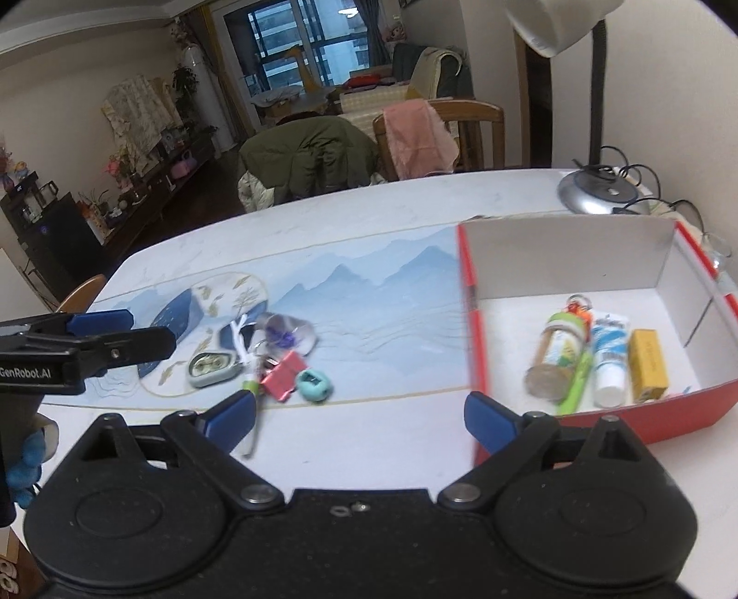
**depth from camera for the box at 642,424
In m, please.**
0.18

**Range to the table at 369,221? In m, please.**
0.57

**How far back from the lens is the surface at 337,165? In m, please.**
1.21

**Depth comparison between the surface at 431,130 and the surface at 268,93: which is farther?**
surface at 268,93

**Could you tell me how far apart the box at 642,424 and the table at 369,221 really are? In m, please.**
0.49

